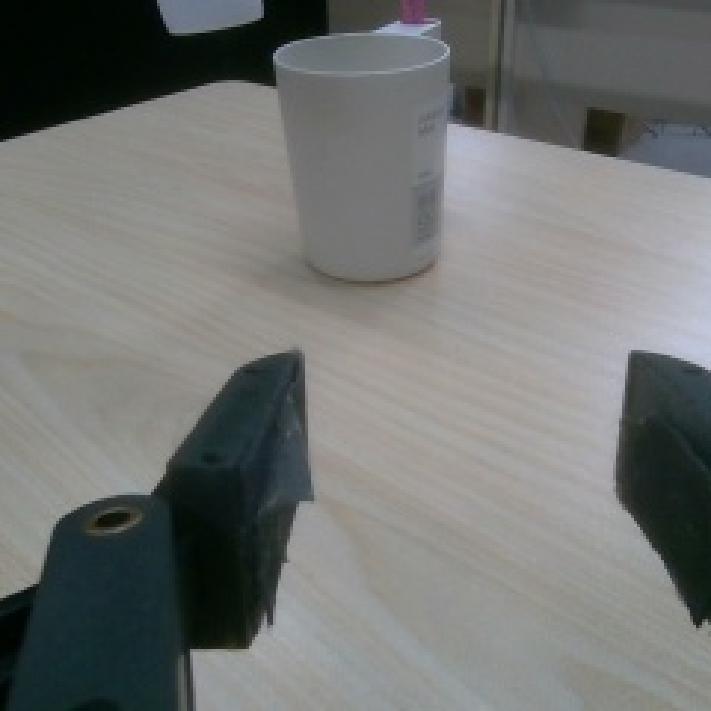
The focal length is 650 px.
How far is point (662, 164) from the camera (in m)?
2.145
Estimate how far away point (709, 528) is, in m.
0.076
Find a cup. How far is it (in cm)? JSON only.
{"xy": [359, 81], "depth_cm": 24.6}
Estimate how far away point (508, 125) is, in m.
1.692
